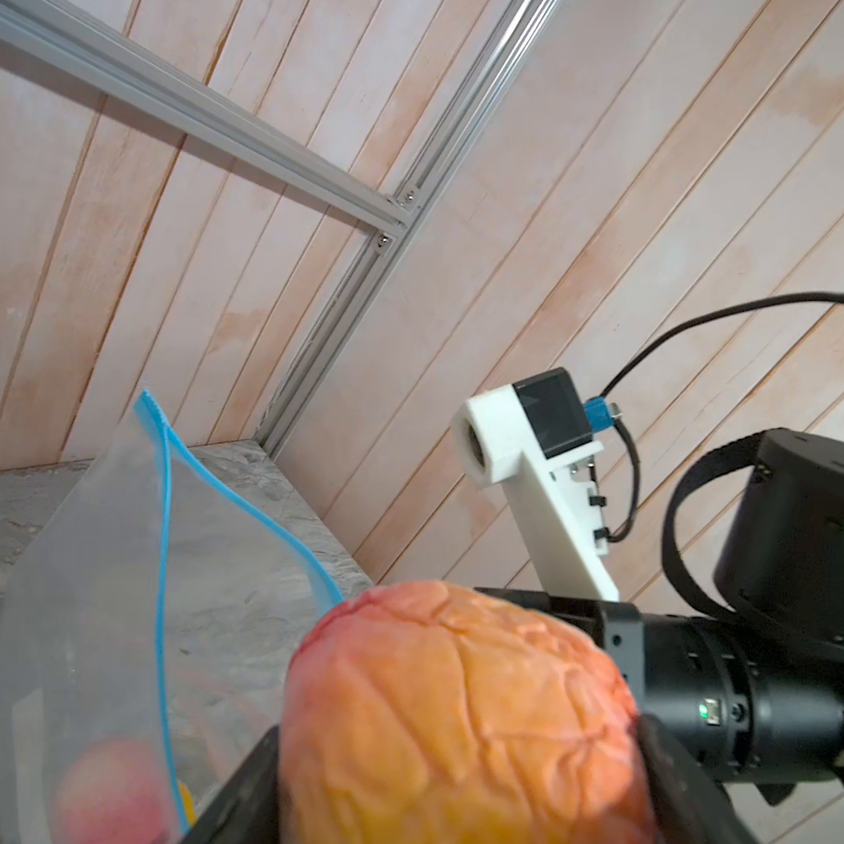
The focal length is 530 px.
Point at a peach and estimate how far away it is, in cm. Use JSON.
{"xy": [463, 743], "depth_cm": 6.7}
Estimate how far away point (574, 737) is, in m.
0.070
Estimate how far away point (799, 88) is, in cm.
51.4
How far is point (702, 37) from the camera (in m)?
0.536
